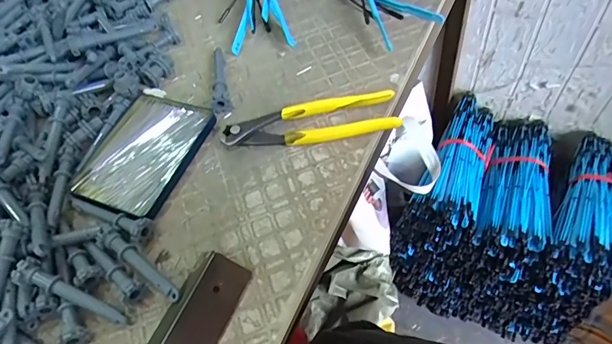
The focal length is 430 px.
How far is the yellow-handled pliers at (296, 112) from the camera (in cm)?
40.4
